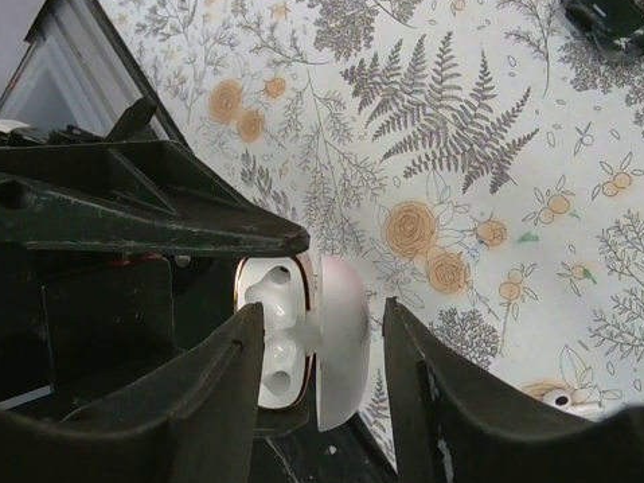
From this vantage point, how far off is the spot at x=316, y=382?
15.2 cm.
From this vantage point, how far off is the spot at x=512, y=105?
34.0 cm.
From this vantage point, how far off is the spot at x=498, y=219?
33.9 cm.
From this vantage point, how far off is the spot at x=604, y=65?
31.3 cm.
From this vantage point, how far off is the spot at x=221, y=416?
8.8 cm.
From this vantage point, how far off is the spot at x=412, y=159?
37.4 cm.
